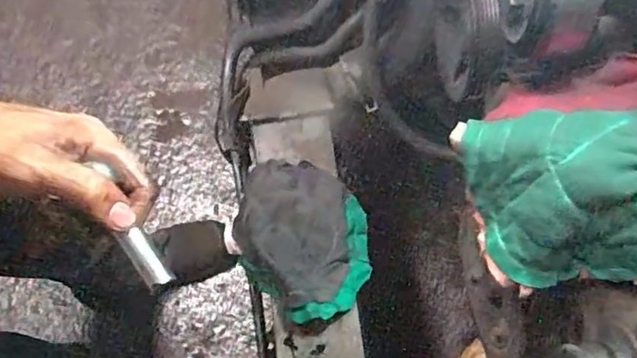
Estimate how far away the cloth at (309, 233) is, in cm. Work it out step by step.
Edge pixels: (301, 161), (301, 327)
Actual span: about 17.7 cm
Span in pixels = 327 - 161 = 166 px
Focal length: about 550 px
Depth = focal length * actual span / span in pixels = 550 * 17.7 / 166 = 58.6 cm
